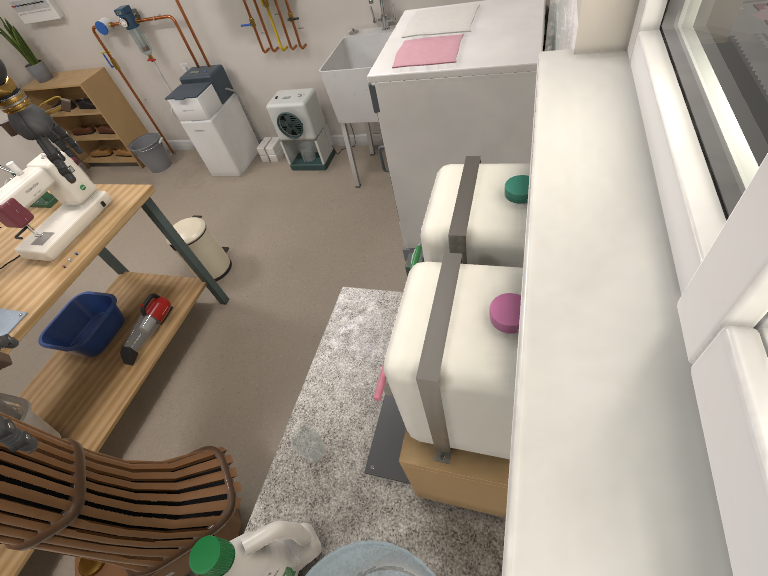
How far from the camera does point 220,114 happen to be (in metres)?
3.146

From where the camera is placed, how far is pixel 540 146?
0.585 m

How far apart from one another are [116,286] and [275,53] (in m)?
1.969

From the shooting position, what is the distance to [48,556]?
1774 mm

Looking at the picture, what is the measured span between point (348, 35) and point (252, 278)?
1.710 meters

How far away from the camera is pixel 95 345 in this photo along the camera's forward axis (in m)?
2.124

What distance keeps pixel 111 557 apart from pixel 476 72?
193.3cm

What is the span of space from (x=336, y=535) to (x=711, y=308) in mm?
783

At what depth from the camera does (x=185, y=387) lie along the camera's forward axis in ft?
7.222

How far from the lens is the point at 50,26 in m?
3.285

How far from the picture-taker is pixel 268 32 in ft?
9.457

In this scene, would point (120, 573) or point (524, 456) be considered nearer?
point (524, 456)

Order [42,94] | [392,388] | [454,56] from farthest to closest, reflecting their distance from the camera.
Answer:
[42,94], [454,56], [392,388]

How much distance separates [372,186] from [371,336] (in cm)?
212.3

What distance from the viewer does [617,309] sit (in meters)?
0.399

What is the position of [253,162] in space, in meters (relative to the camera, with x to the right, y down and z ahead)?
(-1.142, -1.098, 3.568)

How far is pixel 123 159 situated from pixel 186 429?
305.9 cm

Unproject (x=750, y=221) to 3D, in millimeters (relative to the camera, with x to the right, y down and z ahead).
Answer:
(221, -40, 246)

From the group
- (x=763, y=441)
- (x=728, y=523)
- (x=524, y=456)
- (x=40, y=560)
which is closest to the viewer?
(x=763, y=441)

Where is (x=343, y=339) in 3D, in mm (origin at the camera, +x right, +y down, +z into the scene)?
(-110, 140, 1108)

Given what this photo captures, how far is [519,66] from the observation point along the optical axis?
126.3 centimetres

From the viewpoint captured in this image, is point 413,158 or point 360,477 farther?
point 413,158

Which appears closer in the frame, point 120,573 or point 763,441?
point 763,441
